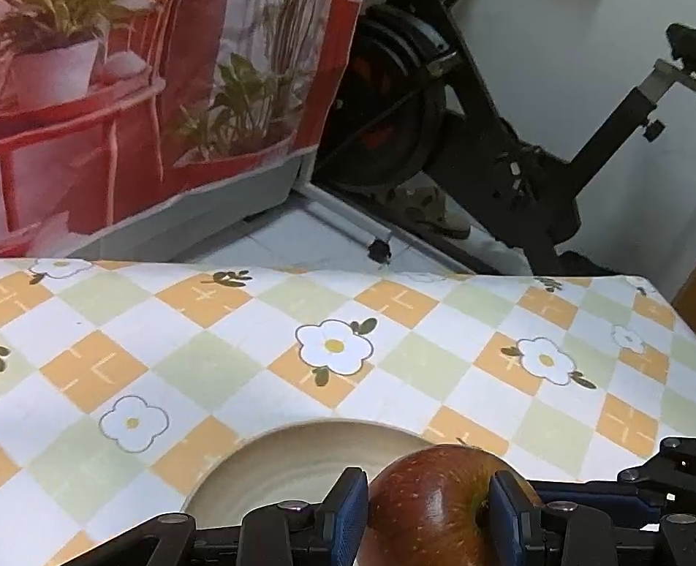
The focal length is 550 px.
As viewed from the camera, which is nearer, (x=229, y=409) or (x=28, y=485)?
(x=28, y=485)

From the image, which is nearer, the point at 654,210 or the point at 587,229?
the point at 654,210

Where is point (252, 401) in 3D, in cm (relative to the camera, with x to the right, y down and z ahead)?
(-6.2, 7.4, 34.2)

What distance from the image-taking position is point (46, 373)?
12.55 inches

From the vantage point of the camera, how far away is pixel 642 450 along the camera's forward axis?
0.37 m

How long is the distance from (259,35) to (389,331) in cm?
76.6

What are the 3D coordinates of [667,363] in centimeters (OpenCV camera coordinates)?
(31.6, 7.4, 47.5)

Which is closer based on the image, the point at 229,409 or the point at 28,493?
the point at 28,493

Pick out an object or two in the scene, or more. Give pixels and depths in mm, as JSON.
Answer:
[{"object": "bench", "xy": [72, 371], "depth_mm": 325}, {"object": "plate", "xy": [284, 466], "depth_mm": 289}]

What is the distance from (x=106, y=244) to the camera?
92.3 cm

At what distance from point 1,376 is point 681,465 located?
38.3 cm

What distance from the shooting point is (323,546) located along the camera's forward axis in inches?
3.86

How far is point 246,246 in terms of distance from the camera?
1294 mm

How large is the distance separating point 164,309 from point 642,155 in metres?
1.28

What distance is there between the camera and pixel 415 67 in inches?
47.09

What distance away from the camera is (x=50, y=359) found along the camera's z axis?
328 millimetres

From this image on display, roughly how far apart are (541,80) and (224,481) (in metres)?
1.35

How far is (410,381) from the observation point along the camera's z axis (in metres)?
0.39
